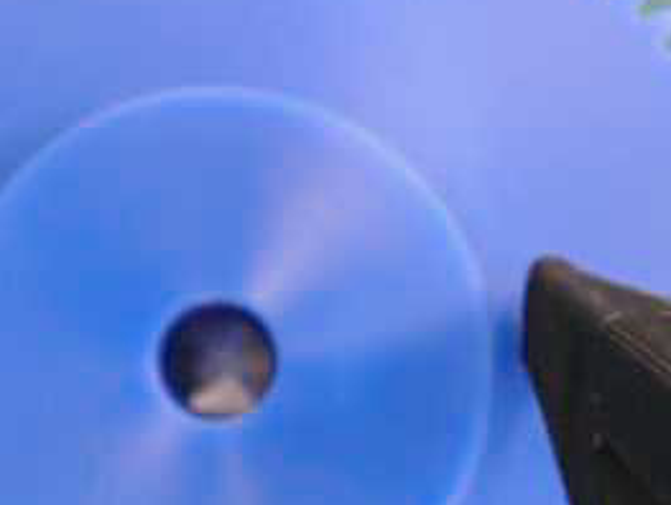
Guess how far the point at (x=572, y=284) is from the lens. 6.1 inches
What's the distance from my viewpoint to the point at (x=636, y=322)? 5.5 inches
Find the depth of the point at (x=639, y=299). 5.9 inches
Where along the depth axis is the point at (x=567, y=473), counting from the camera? 6.1 inches
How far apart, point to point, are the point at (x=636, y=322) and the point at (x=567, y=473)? 0.8 inches
